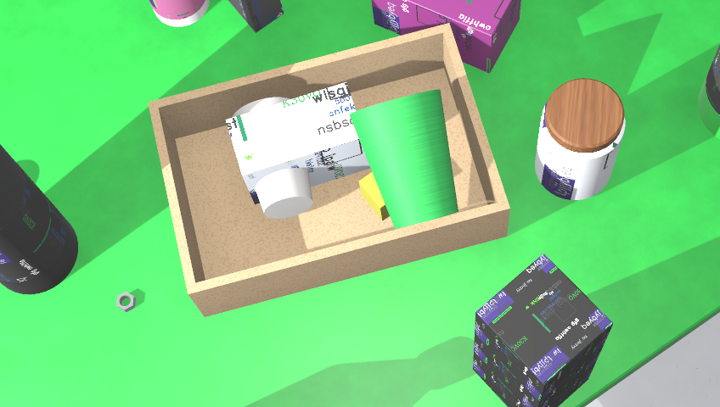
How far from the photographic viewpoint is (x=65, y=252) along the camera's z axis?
44.56 inches

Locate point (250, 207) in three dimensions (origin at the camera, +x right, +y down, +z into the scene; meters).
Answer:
(-0.108, 0.004, 1.164)

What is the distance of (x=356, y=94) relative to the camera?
1200 millimetres

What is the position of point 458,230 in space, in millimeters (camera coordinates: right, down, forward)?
(90, 25, 1084)

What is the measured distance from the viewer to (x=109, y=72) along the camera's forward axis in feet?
4.05

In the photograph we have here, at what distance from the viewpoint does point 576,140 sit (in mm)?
1031

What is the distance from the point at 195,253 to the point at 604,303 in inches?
15.25

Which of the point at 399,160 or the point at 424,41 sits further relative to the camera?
the point at 424,41

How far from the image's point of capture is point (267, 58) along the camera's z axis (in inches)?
48.31

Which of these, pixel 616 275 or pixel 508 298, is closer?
pixel 508 298

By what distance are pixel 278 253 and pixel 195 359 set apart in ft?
0.42

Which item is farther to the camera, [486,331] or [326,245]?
[326,245]

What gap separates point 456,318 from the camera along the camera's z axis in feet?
3.64

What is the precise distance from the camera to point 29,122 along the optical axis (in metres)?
1.22

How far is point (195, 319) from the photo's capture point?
1129 millimetres

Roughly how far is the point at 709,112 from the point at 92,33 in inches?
25.13

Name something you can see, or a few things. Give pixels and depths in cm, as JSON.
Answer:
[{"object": "box", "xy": [299, 138], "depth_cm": 110.3}, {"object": "jar", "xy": [579, 138], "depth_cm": 103.2}]

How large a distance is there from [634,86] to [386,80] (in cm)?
24.8
